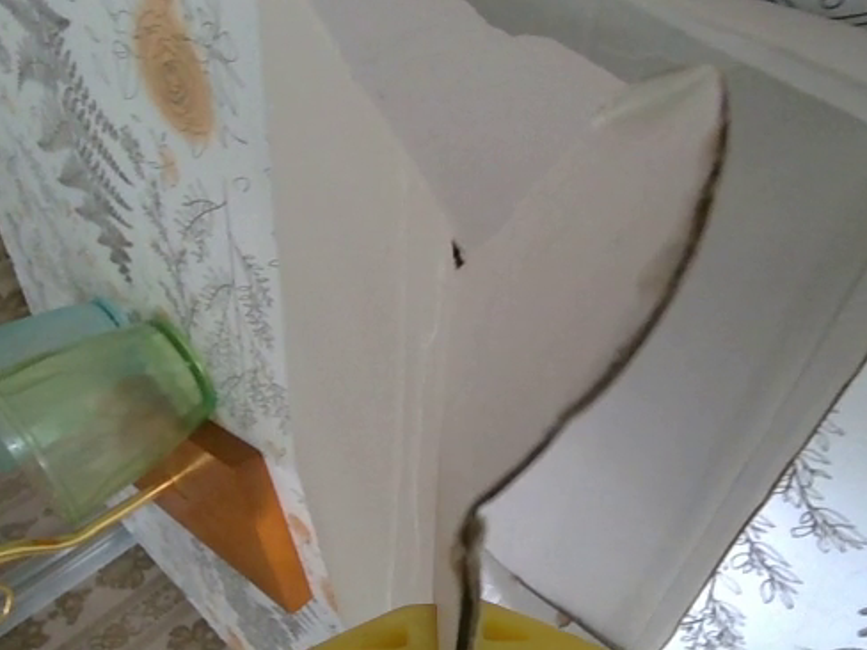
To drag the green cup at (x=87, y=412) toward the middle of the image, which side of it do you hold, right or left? Right
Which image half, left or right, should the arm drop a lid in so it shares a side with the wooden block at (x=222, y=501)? Left
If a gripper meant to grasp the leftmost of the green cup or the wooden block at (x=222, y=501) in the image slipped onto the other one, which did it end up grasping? The wooden block
